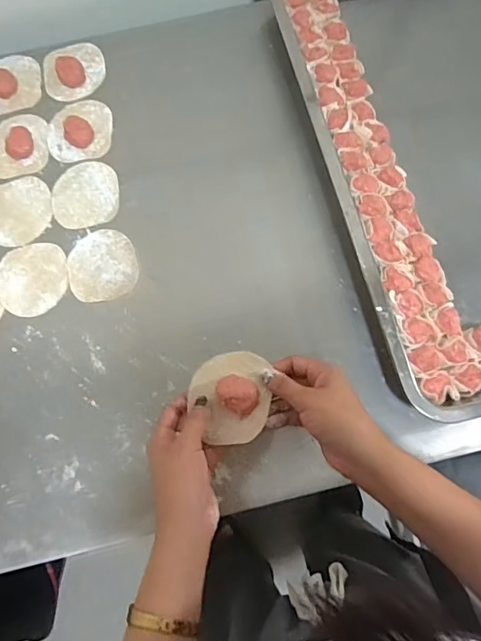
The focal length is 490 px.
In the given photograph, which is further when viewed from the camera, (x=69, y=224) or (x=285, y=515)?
(x=285, y=515)

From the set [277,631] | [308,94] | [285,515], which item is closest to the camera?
[277,631]

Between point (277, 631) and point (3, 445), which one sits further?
point (3, 445)

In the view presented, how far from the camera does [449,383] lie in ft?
1.605

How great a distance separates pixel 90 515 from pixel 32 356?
174 millimetres

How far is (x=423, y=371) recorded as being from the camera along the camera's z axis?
492 millimetres

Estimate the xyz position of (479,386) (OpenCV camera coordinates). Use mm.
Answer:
(229, 62, 489)

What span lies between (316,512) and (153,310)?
71.9 cm

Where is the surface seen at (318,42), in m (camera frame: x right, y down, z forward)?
(0.096, -0.343, 0.585)

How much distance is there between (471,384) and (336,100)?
1.139 ft

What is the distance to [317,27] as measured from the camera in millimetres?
591

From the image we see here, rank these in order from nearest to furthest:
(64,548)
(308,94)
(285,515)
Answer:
(64,548)
(308,94)
(285,515)

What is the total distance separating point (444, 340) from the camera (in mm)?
497

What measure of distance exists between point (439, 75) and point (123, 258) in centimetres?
54.9

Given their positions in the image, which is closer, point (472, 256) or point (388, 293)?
point (388, 293)

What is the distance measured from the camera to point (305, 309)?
1.763 ft

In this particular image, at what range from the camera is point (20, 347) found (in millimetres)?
520

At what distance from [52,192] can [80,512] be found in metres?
0.356

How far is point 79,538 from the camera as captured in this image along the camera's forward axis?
0.480 m

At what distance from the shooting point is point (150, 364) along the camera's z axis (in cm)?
52.0

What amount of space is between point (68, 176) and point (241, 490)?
406mm

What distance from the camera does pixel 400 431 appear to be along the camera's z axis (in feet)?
1.682

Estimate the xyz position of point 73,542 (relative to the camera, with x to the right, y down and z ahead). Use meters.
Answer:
(-0.161, 0.213, 0.480)
